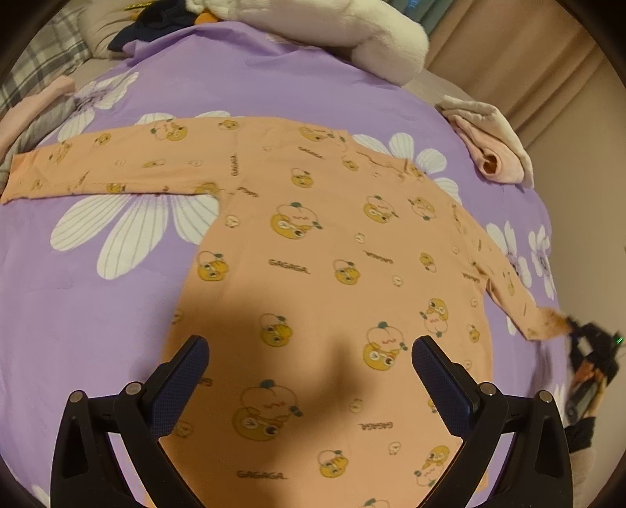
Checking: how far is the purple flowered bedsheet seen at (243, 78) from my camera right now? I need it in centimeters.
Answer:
29.9cm
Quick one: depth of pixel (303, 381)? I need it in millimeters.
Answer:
161mm
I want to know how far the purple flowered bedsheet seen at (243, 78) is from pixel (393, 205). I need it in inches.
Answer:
12.7in
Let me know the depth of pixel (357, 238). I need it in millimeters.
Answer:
240mm
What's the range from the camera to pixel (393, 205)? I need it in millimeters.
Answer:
286mm
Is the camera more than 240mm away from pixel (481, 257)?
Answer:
Yes
